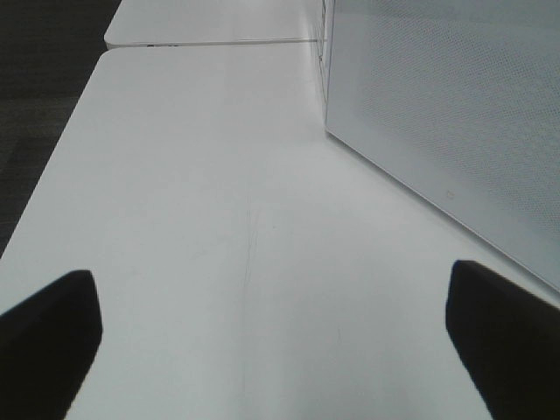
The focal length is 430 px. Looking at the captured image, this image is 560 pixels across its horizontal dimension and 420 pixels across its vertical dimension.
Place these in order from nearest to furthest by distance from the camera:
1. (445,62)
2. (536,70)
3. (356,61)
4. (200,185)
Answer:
(536,70), (445,62), (356,61), (200,185)

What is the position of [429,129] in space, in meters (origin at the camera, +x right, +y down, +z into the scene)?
(0.140, -0.057, 0.403)

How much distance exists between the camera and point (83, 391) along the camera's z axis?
0.353 meters

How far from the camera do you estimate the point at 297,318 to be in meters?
0.384

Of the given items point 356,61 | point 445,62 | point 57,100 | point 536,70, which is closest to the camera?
point 536,70

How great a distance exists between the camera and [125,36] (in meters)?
0.741

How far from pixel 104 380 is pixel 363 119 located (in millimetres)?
352

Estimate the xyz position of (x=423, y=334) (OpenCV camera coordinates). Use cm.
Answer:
(12.3, 12.1, 36.7)

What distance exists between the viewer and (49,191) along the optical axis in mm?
507

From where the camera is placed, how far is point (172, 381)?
35.4 centimetres

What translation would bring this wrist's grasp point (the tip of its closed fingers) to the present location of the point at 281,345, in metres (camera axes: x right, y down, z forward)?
(0.003, 0.099, 0.248)

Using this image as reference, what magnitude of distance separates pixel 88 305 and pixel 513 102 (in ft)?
1.054

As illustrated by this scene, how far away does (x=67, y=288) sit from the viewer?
10.4 centimetres

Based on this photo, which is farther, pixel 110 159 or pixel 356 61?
pixel 110 159

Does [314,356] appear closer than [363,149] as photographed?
Yes

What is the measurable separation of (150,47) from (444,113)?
1.690 feet

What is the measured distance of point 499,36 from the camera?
30.8 cm

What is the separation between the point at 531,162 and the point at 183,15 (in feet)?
2.117

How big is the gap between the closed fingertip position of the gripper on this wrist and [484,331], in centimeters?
5.2

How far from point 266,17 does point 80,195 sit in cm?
45.3

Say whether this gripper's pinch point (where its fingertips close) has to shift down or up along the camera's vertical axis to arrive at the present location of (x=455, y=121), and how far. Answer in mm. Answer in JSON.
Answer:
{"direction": "up", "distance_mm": 92}

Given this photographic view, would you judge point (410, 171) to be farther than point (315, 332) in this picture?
Yes

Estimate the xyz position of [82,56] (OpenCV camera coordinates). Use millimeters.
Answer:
(-931, -640, 2074)

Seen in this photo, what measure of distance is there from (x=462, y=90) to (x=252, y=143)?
262 millimetres

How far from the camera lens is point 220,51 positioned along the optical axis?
0.692 meters

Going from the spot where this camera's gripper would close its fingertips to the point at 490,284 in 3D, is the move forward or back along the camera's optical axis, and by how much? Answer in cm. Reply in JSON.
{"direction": "back", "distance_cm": 1.8}

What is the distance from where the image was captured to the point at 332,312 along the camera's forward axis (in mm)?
385
